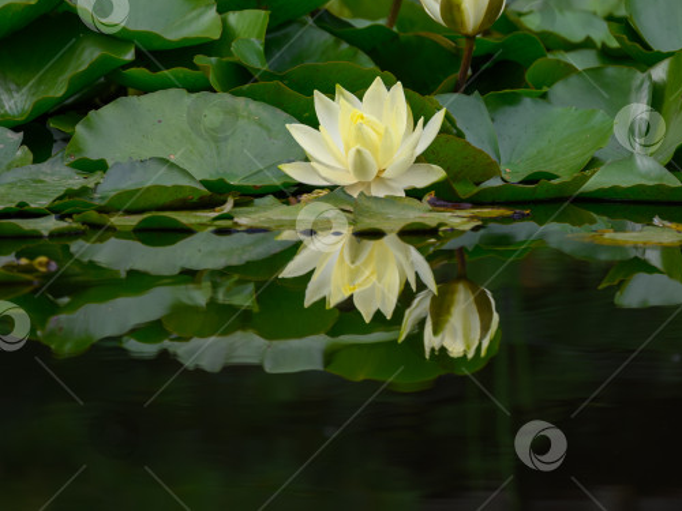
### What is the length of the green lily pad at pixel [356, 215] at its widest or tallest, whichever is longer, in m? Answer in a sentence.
I'd put the green lily pad at pixel [356, 215] at 0.20 metres.

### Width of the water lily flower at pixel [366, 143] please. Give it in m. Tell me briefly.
Approximately 0.10 metres.

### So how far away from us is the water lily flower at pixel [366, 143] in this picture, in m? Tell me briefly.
1.30 metres or so.

